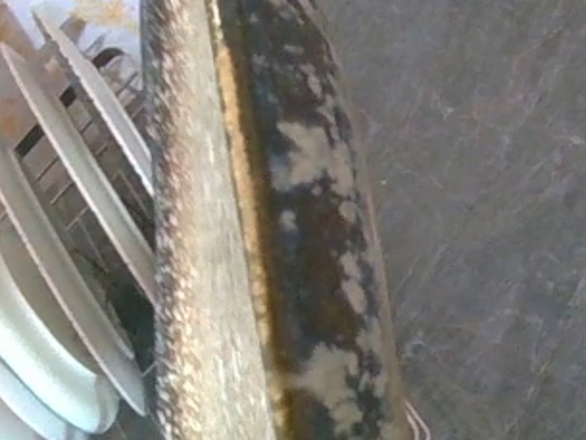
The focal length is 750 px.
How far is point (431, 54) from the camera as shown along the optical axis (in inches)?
23.18

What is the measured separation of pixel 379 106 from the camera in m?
0.60

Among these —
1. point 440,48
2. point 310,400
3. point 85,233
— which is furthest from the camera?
point 85,233

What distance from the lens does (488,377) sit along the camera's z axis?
506 mm

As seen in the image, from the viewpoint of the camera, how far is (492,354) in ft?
1.67

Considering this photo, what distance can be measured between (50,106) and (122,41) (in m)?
0.26

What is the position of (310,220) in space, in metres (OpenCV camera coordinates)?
(0.002, 0.000, 0.062)

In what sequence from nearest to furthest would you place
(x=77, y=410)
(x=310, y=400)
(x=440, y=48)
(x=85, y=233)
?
(x=310, y=400) → (x=77, y=410) → (x=440, y=48) → (x=85, y=233)

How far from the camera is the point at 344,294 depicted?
2.47 inches

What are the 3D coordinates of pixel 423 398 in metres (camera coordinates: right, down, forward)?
(0.093, 0.127, 0.527)

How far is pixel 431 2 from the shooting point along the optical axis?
600mm

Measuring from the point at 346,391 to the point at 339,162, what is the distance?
0.02m

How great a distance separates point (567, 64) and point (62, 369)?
1.351 feet

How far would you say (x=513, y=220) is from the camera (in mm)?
523

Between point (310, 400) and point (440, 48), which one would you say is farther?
point (440, 48)

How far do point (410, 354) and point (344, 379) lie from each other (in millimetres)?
493

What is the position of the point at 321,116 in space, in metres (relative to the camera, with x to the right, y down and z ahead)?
(0.003, -0.009, 0.066)

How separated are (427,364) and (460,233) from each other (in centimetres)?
9.8

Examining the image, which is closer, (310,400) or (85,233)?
(310,400)

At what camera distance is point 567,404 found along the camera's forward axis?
1.560ft

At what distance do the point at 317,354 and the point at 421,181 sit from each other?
0.52 metres

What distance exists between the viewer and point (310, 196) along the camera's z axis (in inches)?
2.45

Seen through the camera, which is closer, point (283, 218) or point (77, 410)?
point (283, 218)
